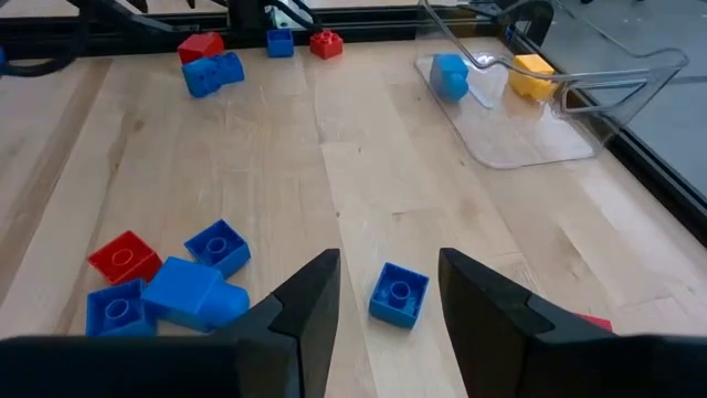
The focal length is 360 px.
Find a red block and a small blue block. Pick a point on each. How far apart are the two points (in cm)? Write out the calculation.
Red block: pixel (126, 261), depth ≈ 24.1 cm
Small blue block: pixel (217, 248), depth ≈ 25.9 cm
Difference in the image plane ≈ 5.5 cm
Depth difference = 25.9 - 24.1 = 1.8 cm
Total distance = √(difference in the image plane² + depth difference²) = √(5.5² + 1.8²) = 5.8 cm
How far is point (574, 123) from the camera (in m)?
0.407
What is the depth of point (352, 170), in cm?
33.9
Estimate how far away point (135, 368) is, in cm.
3.6
